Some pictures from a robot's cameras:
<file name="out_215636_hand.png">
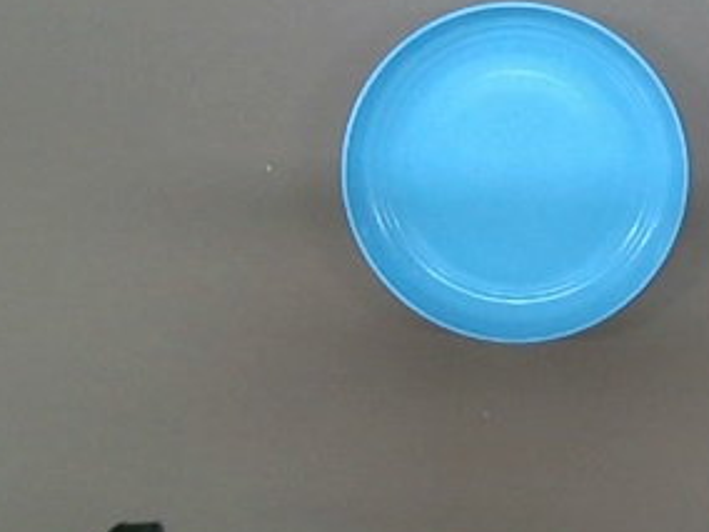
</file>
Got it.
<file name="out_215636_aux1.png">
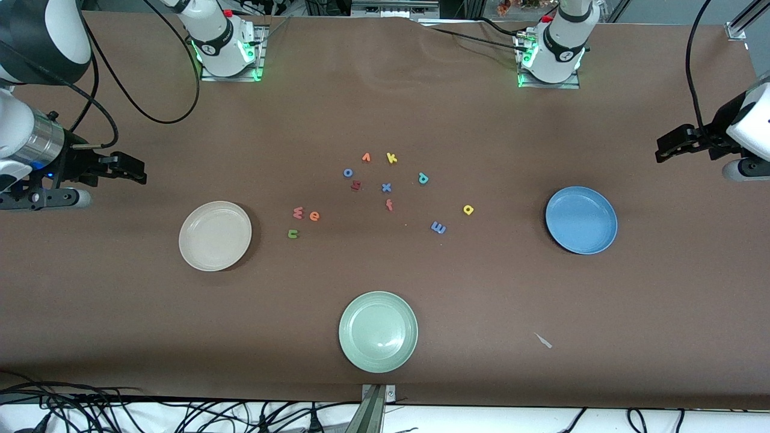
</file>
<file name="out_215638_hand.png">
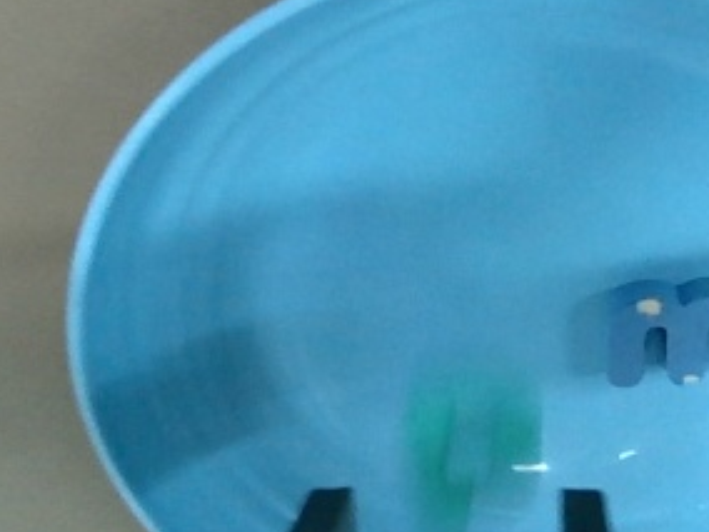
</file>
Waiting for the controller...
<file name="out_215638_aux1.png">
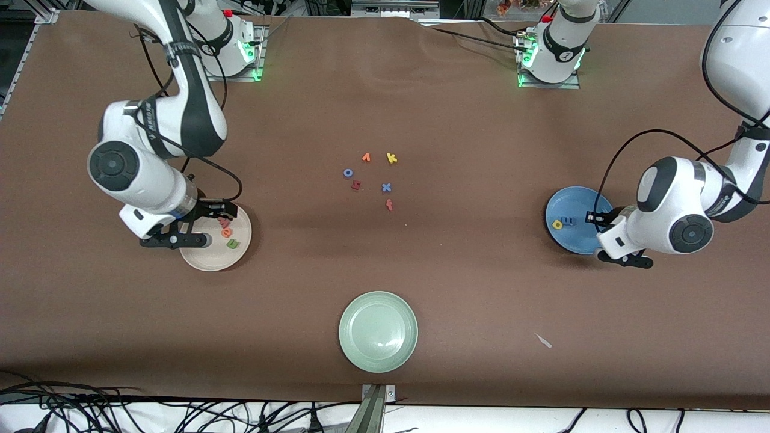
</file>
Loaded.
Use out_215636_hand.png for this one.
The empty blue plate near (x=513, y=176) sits 55.8cm from the camera.
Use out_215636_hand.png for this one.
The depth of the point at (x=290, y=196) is 59.7cm.
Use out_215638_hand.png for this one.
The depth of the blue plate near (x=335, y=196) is 20.3cm.
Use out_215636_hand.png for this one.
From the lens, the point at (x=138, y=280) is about 63.1cm away.
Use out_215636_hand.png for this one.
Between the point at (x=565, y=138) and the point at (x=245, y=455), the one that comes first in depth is the point at (x=565, y=138).
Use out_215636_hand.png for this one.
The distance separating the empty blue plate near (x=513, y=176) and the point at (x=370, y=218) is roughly 8.7cm.
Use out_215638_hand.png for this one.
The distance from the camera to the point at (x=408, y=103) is 18.8cm.
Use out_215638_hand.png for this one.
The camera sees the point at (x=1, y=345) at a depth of 24.6cm.
